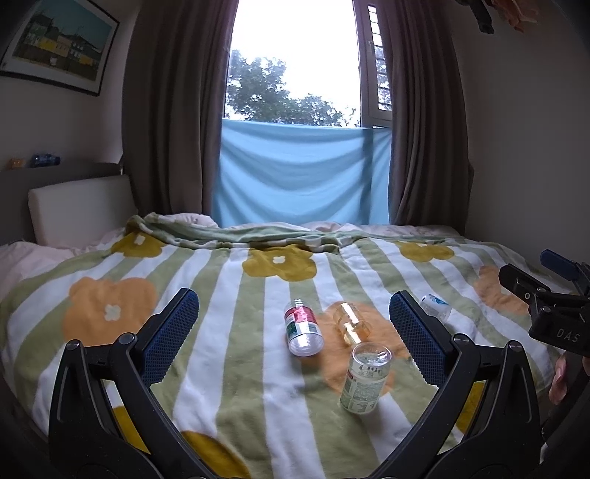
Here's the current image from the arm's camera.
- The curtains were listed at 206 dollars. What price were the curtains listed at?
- 206 dollars
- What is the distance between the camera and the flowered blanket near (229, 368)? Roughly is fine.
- 348 millimeters
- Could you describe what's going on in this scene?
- A gripper with two dark fingers is held over a bed in a bedroom, where a few small containers are lying on the bedding. Behind the bed is a window with dark curtains, and trees are visible outside.
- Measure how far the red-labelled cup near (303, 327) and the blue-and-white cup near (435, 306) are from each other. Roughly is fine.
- 310 millimeters
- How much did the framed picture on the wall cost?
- The photo doesn't show what the picture cost, so I can't tell.
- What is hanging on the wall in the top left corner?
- A framed picture of buildings
